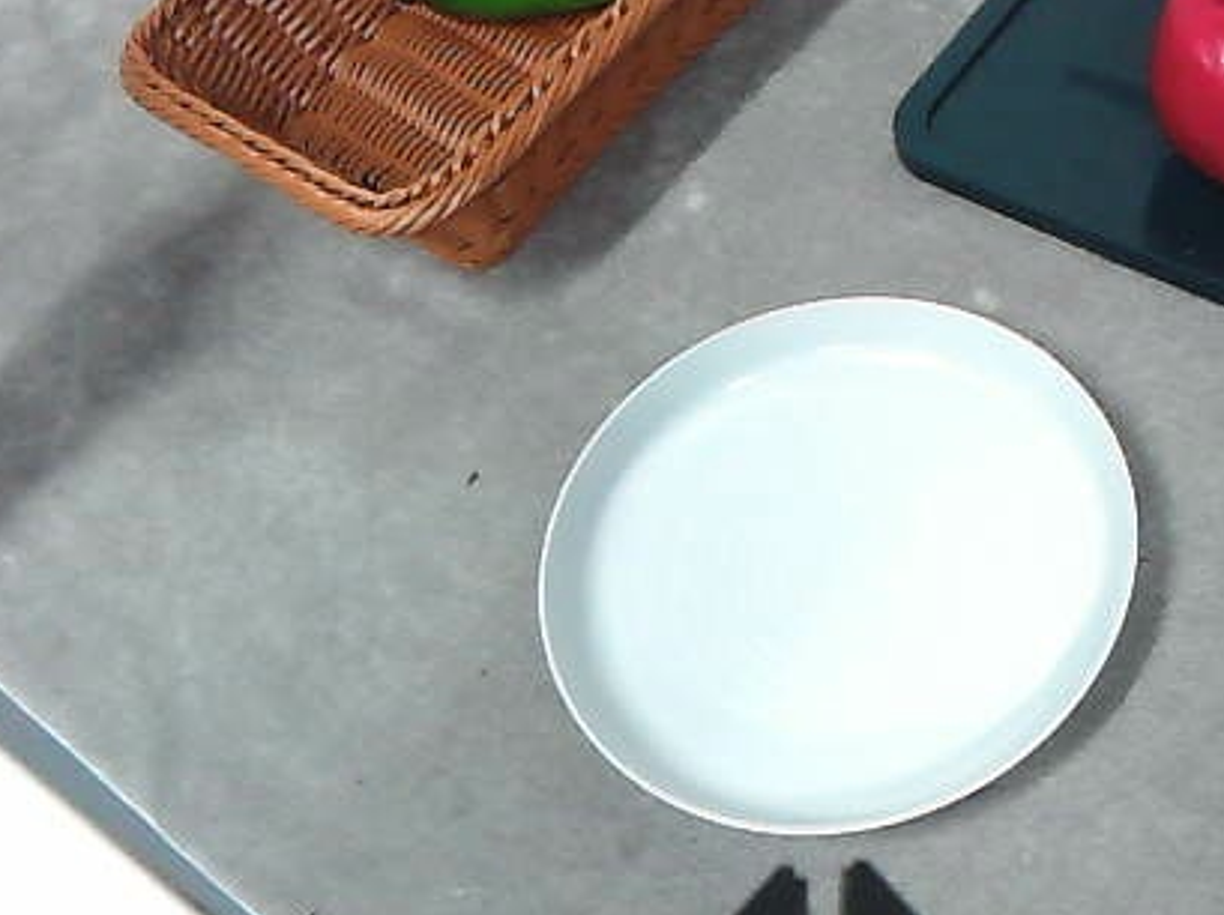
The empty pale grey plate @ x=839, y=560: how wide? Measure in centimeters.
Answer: around 18.6 centimetres
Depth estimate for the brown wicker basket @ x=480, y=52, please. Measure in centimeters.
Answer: around 56.4 centimetres
